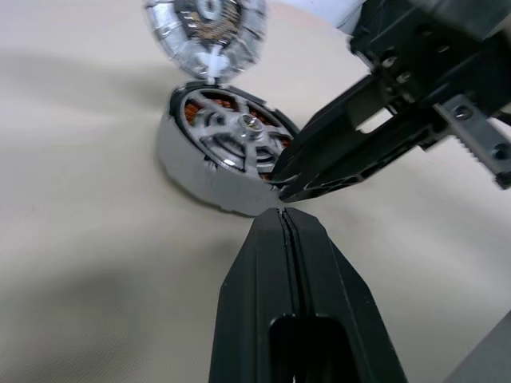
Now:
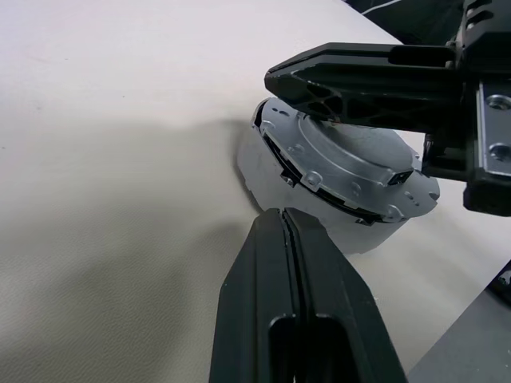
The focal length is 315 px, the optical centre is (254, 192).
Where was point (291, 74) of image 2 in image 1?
moved
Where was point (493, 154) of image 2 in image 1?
moved
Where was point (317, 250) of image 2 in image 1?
on the gripper
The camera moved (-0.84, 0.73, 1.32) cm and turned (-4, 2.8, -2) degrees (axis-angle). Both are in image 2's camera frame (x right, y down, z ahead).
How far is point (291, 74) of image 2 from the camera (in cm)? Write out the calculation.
In image 1: it moved, so can't triangulate
Depth by eye ≈ 12.5 cm
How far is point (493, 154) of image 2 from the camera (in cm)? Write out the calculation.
In image 1: it moved, so can't triangulate
Depth by eye ≈ 8.4 cm
